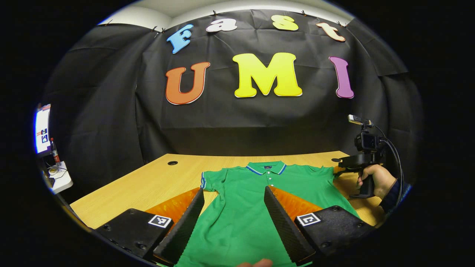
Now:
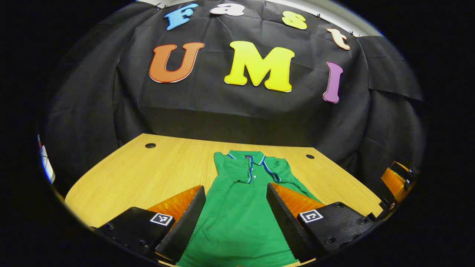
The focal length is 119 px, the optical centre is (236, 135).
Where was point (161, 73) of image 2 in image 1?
[176, 95]
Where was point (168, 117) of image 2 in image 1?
[188, 135]
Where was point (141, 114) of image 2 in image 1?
[163, 134]
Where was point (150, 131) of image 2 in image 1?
[174, 152]
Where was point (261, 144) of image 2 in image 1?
[283, 153]
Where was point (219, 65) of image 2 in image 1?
[227, 81]
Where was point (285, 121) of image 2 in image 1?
[303, 127]
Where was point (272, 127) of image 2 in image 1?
[292, 134]
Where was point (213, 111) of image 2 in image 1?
[230, 126]
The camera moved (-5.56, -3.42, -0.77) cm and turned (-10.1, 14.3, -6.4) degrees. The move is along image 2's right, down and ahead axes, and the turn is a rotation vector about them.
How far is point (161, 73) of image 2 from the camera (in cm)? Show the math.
In image 1: (176, 95)
Lens distortion: too large to triangulate
Depth by eye ≈ 45.7 cm
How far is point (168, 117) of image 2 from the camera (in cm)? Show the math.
In image 1: (188, 135)
Lens distortion: too large to triangulate
Depth by eye ≈ 54.5 cm
